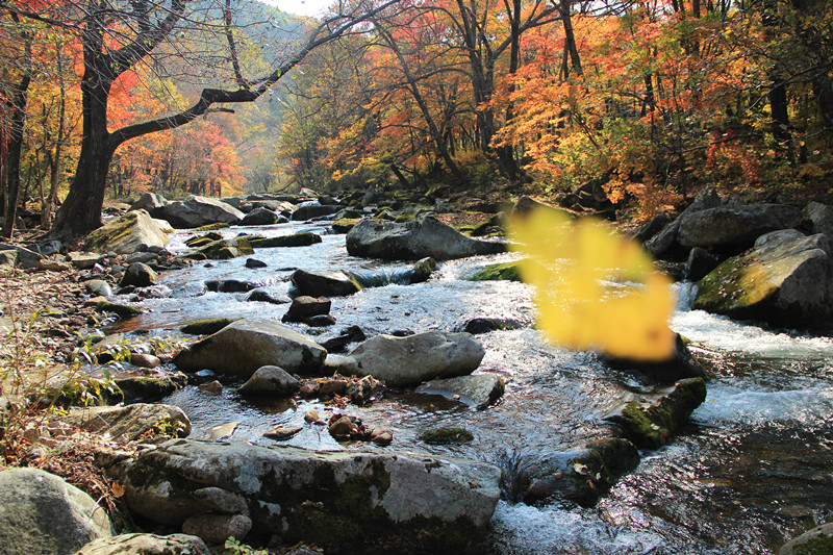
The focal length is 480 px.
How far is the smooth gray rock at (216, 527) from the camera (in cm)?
227.9
